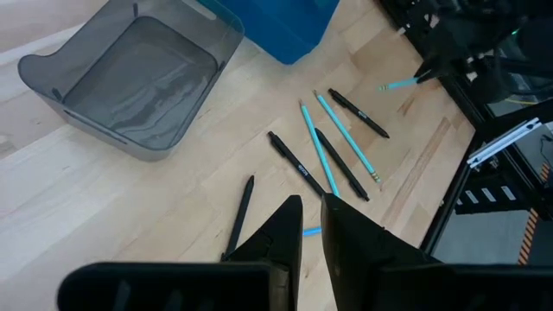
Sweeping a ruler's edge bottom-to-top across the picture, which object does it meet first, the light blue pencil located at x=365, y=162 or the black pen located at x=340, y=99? the light blue pencil
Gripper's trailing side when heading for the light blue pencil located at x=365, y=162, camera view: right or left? left
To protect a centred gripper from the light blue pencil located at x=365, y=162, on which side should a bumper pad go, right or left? right
